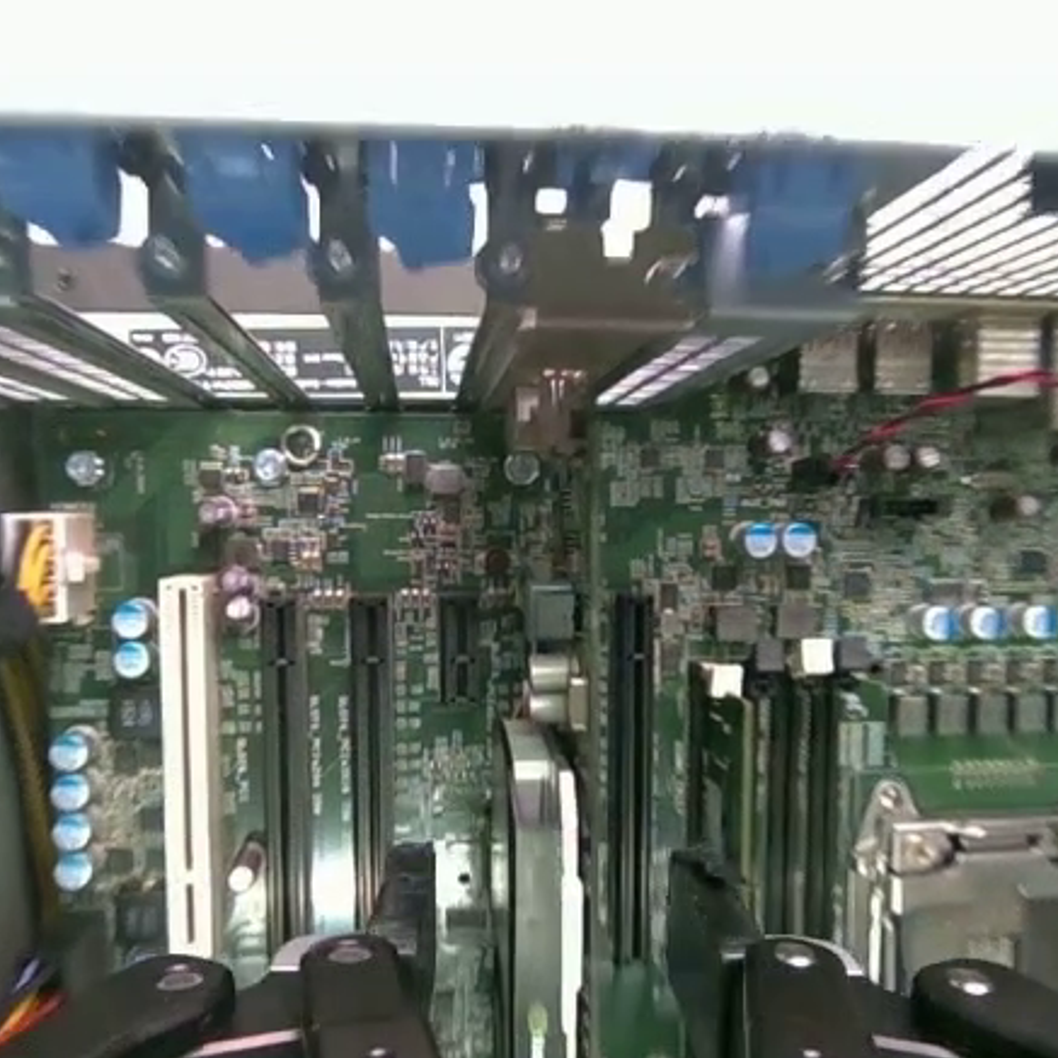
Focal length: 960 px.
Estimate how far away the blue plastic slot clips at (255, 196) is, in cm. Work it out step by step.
Physical size ≈ 1.2 cm
Opposite edges: (192, 196), (306, 196)
Size in the image = 306 - 192 = 114 px
Distance from the camera = focal length * physical size / size in the image = 960 * 1.2 / 114 = 10.1 cm
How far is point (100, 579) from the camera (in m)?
0.22
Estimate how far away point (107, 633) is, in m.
0.22
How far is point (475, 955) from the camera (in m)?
0.23
